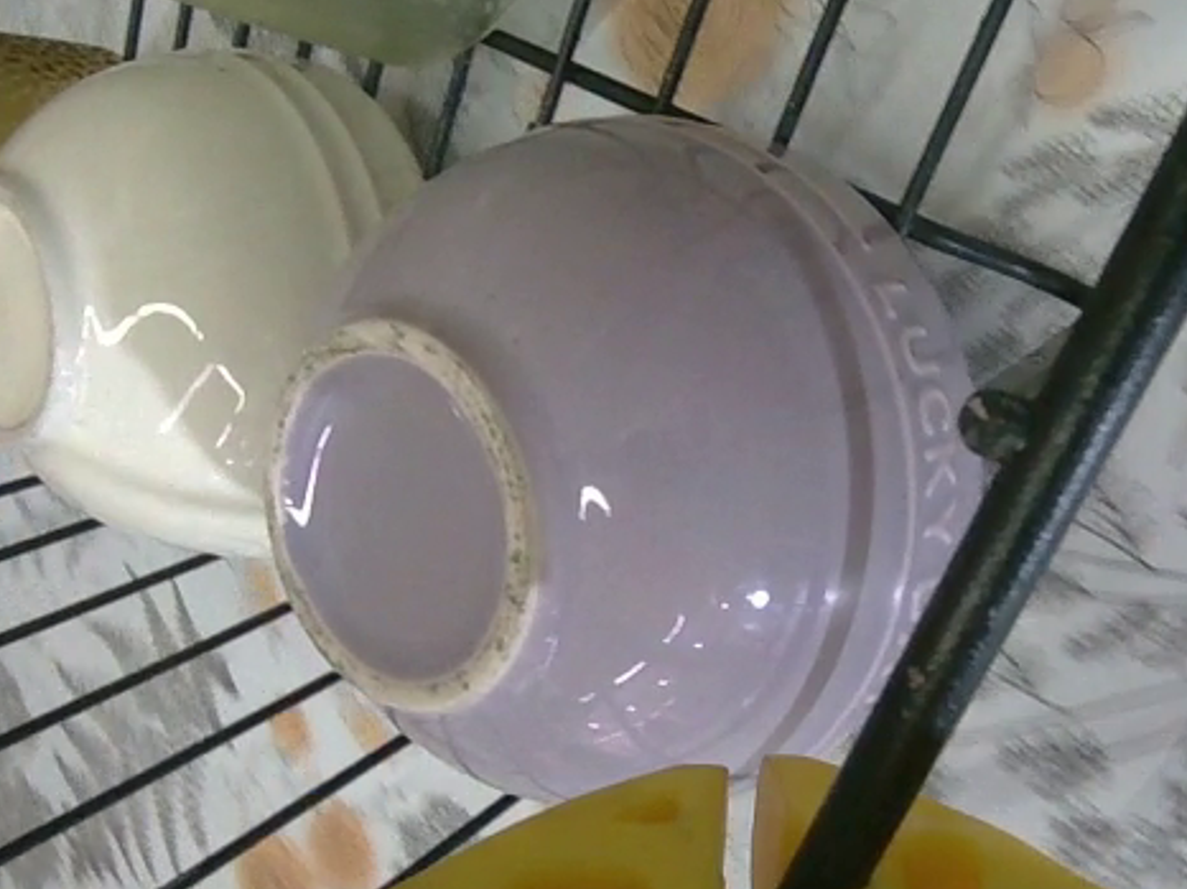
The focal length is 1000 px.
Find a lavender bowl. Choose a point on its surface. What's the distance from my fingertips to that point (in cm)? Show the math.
Where the fingertips would meet: pixel (733, 806), depth: about 9.3 cm
Lavender bowl: pixel (625, 492), depth: about 11.6 cm
Forward = object depth - fingertip depth = 11.6 - 9.3 = 2.3 cm
Right of the fingertips: about -1.2 cm
Down from the fingertips: about -2.8 cm
Straight-line distance = sqrt(forward^2 + right^2 + down^2) = sqrt(2.3^2 + (-1.2)^2 + (-2.8)^2) = 3.8 cm
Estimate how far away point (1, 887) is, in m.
0.422
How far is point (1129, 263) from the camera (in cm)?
5.9
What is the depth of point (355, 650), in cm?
13.4
